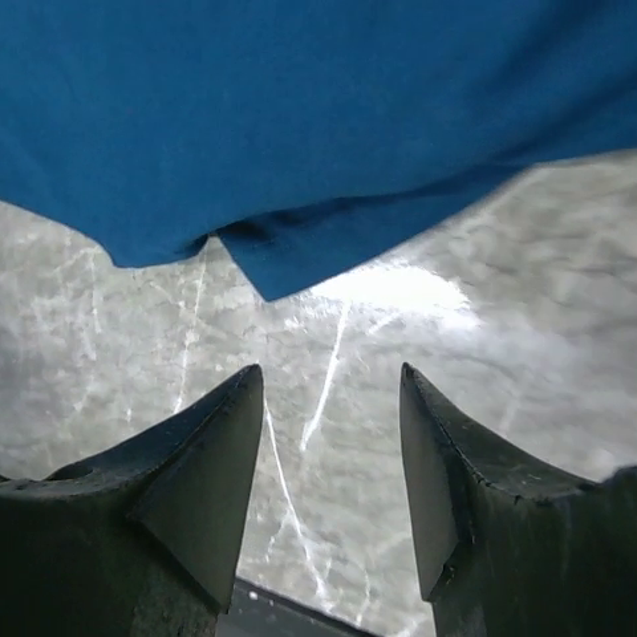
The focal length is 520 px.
Measured from the fingertips, the cloth @ column 305, row 85 is 10.9 centimeters away.
